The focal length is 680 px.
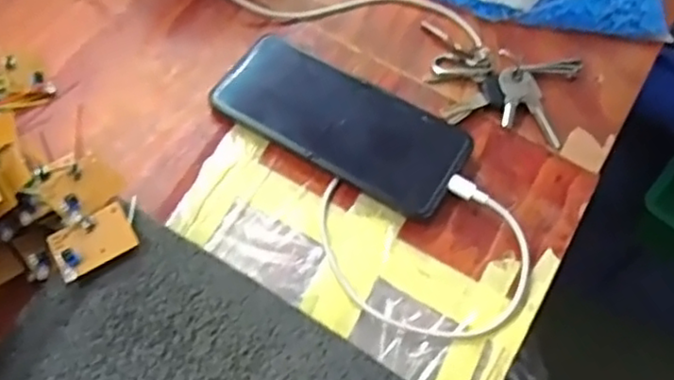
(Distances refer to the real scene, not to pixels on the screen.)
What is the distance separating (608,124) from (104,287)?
0.365m

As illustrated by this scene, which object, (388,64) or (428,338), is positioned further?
(388,64)

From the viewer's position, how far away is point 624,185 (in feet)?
3.310

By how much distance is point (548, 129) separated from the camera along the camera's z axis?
48.9cm

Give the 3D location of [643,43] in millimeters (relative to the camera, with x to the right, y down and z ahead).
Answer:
(245, -117, 541)

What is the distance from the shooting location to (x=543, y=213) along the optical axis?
0.454 meters

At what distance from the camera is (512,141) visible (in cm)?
48.7

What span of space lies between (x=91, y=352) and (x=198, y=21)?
0.267 m

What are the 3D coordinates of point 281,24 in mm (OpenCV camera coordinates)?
(-43, -129, 527)

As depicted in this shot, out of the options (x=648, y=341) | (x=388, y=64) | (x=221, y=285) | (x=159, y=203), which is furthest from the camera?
(x=648, y=341)

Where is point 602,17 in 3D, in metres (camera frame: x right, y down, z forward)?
(0.209, -0.136, 0.535)

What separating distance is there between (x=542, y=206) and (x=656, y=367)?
0.842 metres

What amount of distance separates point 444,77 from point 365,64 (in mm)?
60

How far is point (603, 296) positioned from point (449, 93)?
76.2 cm

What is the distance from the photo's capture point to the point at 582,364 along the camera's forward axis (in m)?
1.204

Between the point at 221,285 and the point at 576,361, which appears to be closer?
the point at 221,285

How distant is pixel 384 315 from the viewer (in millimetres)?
406

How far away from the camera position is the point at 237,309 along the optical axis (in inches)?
14.89

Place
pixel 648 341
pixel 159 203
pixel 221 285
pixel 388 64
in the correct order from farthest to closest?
pixel 648 341 → pixel 388 64 → pixel 159 203 → pixel 221 285

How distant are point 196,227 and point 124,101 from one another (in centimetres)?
11.9

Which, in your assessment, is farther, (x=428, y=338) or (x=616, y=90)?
(x=616, y=90)

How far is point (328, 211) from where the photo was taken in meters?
0.443

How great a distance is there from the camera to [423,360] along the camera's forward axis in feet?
1.284
